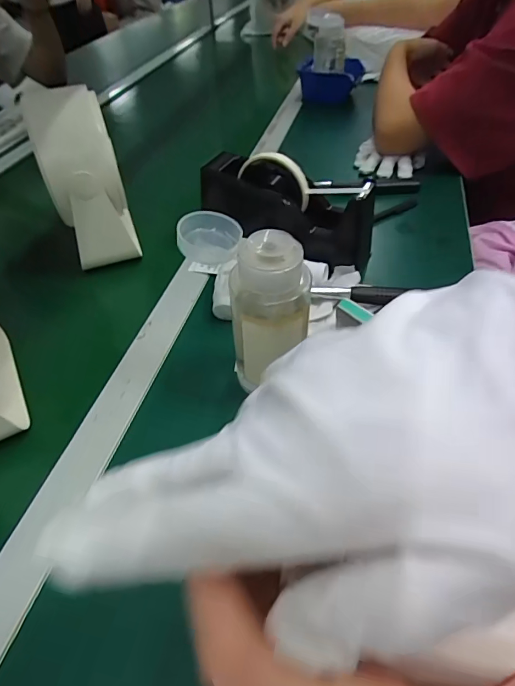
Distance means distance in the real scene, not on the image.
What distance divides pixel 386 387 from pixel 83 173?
41.6 cm

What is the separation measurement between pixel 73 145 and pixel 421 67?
2.204 feet

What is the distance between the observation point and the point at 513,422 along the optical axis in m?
0.104

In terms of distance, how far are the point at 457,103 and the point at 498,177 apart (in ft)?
0.517

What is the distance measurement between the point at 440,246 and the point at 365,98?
0.497 meters

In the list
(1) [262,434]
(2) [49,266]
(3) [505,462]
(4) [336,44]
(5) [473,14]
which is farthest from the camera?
(4) [336,44]

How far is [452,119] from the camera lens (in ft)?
1.865

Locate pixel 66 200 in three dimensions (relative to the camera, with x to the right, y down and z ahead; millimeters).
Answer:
(-201, -150, 447)

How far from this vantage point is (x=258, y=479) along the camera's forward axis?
112mm

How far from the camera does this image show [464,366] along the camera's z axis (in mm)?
113

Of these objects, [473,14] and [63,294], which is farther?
[473,14]

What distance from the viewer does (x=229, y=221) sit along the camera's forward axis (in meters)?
0.313

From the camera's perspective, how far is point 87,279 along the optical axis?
1.704 ft

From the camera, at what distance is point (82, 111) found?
42.6 cm

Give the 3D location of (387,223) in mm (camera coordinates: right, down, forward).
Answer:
(169, -155, 551)

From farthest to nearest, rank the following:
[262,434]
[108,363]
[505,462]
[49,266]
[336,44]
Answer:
[336,44] → [108,363] → [49,266] → [262,434] → [505,462]

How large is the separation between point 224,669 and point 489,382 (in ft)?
0.315

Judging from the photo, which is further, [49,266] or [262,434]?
[49,266]

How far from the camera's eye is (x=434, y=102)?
553mm

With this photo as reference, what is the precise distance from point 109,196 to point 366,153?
40.9 cm

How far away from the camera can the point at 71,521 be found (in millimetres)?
312

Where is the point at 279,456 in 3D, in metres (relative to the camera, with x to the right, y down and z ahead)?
(0.006, 0.031, 0.114)

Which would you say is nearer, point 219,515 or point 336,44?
point 219,515
